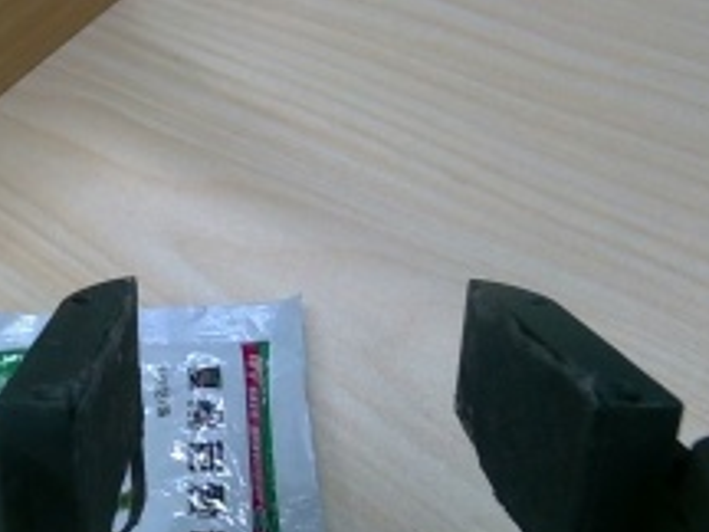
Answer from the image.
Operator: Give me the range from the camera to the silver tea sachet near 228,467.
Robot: 5.4 inches
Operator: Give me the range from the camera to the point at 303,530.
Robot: 5.3 inches
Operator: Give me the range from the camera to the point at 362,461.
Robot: 5.9 inches
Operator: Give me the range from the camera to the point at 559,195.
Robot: 7.7 inches
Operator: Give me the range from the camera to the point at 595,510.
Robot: 3.0 inches
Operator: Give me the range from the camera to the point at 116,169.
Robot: 7.7 inches
